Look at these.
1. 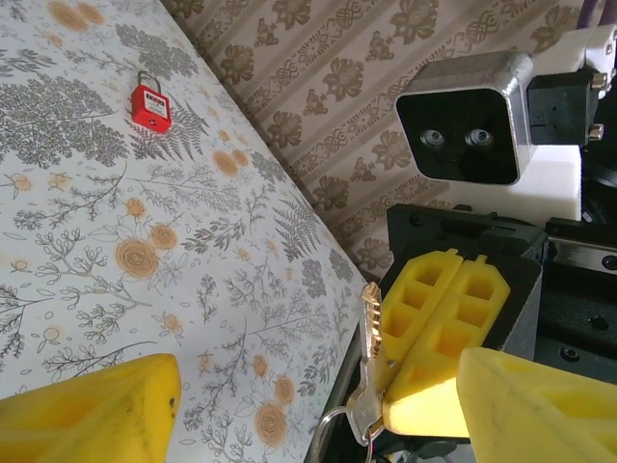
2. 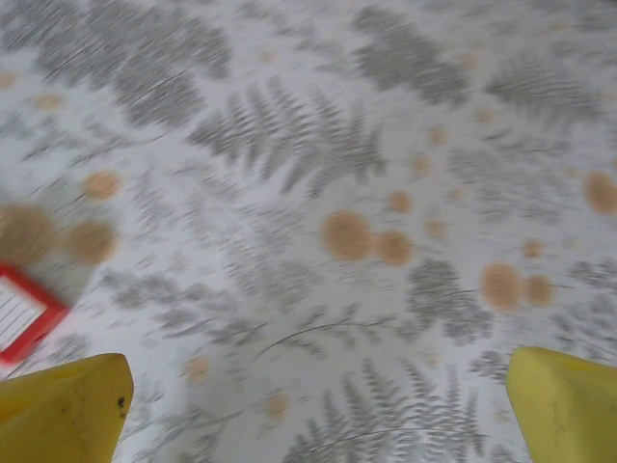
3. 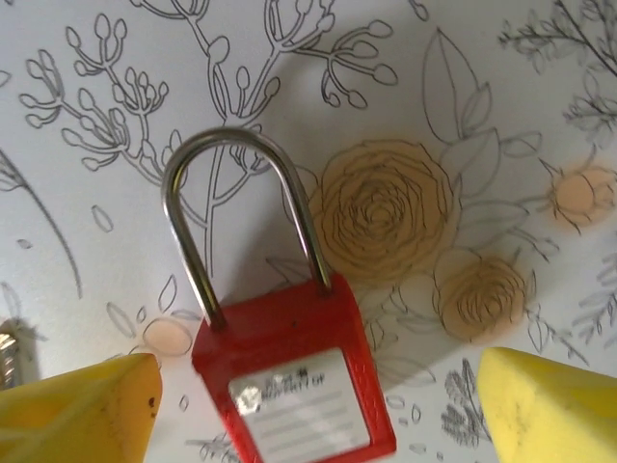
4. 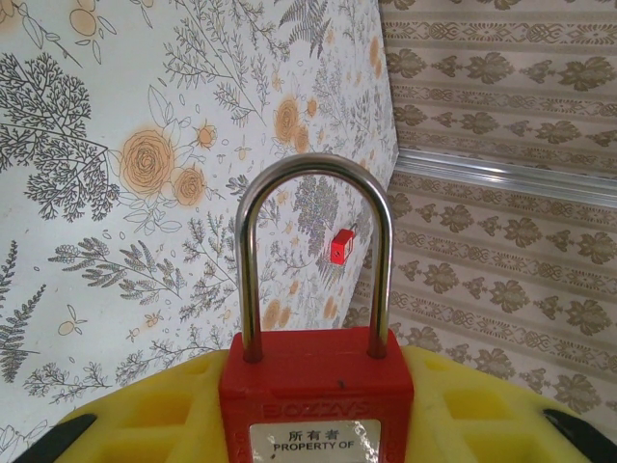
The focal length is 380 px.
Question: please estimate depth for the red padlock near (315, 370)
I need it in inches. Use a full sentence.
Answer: The distance from the camera to the red padlock near (315, 370) is 3.1 inches.

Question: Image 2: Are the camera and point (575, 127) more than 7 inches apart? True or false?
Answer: True.

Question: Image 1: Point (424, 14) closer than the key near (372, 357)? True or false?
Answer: False.

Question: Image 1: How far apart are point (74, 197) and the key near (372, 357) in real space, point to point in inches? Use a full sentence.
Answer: The direct distance between point (74, 197) and the key near (372, 357) works out to 12.3 inches.

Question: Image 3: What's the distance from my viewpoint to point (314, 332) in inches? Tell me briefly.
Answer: Point (314, 332) lies at roughly 3.2 inches from the camera.

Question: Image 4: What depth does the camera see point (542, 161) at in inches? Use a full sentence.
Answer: From where the picture was taken, point (542, 161) is about 30.0 inches away.

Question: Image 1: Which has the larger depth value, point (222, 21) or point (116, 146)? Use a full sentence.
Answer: Between point (222, 21) and point (116, 146), the greater distance from the camera belongs to point (222, 21).

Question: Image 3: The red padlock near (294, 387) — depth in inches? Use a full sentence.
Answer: Along the camera's viewing axis, the red padlock near (294, 387) is 3.4 inches out.

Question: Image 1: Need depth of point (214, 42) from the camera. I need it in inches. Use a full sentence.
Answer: Relative to the camera, point (214, 42) sits at a depth of 25.9 inches.

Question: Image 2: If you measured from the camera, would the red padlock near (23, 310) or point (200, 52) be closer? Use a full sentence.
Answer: When the red padlock near (23, 310) and point (200, 52) are compared by distance to the camera, the closer is the red padlock near (23, 310).

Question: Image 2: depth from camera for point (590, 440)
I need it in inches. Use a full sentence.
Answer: Seen from the camera, point (590, 440) lies at a depth of 2.6 inches.

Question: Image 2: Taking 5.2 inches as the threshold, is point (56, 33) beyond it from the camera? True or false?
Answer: True.

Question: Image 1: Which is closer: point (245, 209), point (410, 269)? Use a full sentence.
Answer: Looking at point (245, 209) and point (410, 269), the camera sits closer to point (410, 269).

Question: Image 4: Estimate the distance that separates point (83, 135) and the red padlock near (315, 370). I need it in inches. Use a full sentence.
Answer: In the real scene, point (83, 135) and the red padlock near (315, 370) are separated by 7.0 inches, point to point.

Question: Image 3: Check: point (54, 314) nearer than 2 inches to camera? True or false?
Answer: False.

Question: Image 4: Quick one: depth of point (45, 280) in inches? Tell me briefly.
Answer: Point (45, 280) appears at a camera distance of 7.4 inches.

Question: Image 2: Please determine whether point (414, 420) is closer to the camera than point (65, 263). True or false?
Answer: False.

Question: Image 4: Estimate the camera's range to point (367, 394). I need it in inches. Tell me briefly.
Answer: The range from the camera to point (367, 394) is 2.9 inches.

